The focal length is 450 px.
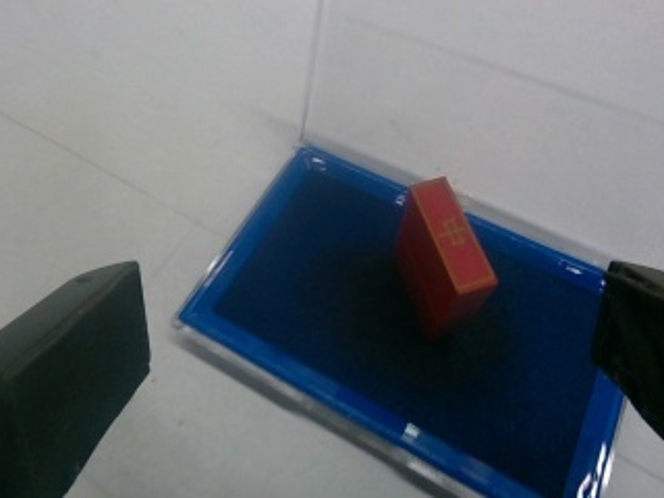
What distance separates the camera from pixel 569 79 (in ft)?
0.702

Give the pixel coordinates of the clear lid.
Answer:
(534, 115)

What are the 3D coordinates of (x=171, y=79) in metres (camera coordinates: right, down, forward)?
(-0.079, -0.084, 0.221)

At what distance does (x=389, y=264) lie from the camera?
156 millimetres

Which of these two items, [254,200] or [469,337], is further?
[254,200]

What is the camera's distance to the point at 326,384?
138mm

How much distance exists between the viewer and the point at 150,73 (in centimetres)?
22.3

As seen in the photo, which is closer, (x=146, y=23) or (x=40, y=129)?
(x=40, y=129)

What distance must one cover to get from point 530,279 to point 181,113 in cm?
16.7

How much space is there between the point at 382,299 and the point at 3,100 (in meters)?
0.211

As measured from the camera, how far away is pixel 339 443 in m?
0.145

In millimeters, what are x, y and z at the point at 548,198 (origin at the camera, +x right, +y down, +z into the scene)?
(89, -21, 185)

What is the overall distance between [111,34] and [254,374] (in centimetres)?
20.0

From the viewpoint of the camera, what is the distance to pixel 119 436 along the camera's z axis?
0.147m

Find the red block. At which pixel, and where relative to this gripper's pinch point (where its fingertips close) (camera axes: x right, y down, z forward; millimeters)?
(447, 254), offset (20, -5, -2)

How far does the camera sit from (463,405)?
0.442 ft

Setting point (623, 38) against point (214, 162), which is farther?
point (623, 38)

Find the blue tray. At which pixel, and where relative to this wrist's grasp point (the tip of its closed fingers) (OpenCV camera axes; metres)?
(303, 301), offset (-0.017, 0.011, 0.038)

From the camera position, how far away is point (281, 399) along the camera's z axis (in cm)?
15.2

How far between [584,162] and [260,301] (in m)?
0.148
